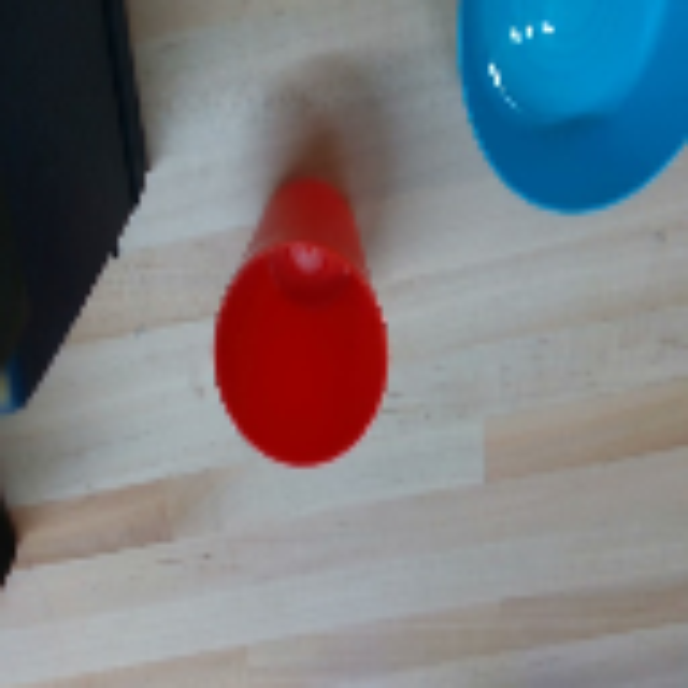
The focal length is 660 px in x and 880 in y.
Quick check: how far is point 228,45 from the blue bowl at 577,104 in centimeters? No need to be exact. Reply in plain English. approx 17 centimeters
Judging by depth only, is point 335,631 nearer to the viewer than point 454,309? No
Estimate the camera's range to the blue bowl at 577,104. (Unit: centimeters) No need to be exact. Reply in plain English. Looks like 33 centimeters.
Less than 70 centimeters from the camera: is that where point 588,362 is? Yes
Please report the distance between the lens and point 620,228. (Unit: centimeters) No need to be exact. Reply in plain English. Roughly 35 centimeters.
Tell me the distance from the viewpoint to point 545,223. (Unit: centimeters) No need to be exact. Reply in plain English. The depth is 35 centimeters.
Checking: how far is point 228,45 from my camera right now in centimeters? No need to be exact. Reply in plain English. 31 centimeters, roughly.
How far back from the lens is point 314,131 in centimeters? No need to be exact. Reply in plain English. 32 centimeters from the camera.
